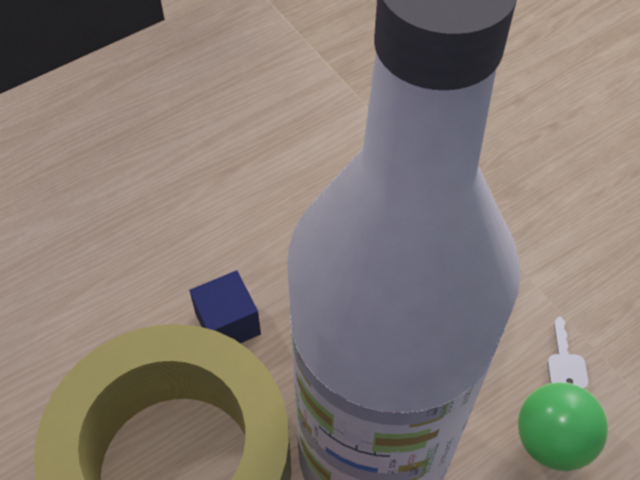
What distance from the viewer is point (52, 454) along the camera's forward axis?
387 millimetres

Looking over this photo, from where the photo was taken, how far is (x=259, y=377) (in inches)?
16.03

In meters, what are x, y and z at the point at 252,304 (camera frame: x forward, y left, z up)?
(0.451, 0.035, -0.034)

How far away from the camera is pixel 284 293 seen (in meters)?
0.49

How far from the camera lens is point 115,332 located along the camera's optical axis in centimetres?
47.3

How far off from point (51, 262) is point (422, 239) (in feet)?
1.05

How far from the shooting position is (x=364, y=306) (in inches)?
9.88

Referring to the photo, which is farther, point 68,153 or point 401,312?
point 68,153

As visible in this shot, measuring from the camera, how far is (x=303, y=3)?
1753 millimetres

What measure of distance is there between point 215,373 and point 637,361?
3.519 feet

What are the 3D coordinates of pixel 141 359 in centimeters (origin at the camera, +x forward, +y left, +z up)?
(41.2, 8.6, -5.7)

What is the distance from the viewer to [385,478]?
352 mm

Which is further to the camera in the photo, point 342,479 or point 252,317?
point 252,317

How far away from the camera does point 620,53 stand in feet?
5.51

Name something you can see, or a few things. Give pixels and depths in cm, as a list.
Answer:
- block [226, 307]: 45.0 cm
- key [566, 362]: 46.0 cm

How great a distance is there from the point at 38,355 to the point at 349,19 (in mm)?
1377

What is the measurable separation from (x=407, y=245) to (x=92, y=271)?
302 mm

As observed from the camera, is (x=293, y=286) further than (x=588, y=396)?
No
